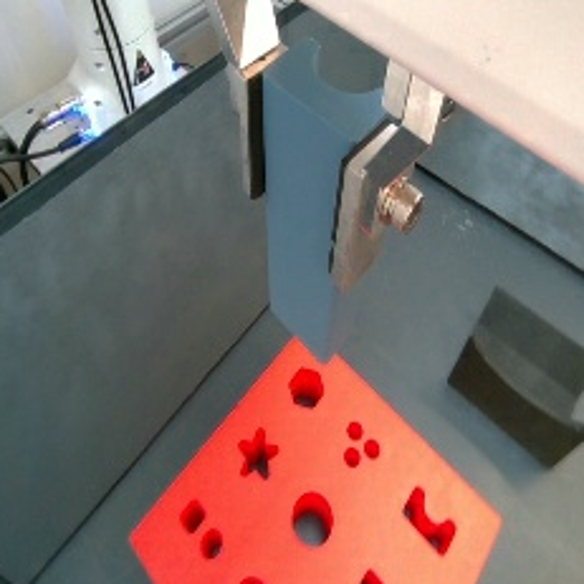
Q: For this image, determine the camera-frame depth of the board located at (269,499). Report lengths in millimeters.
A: roughly 349 mm
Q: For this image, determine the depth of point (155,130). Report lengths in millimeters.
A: roughly 421 mm
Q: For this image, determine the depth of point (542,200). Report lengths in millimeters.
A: roughly 548 mm
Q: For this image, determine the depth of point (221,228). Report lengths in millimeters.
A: roughly 463 mm
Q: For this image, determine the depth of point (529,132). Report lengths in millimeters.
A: roughly 70 mm
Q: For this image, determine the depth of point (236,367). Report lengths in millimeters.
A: roughly 467 mm
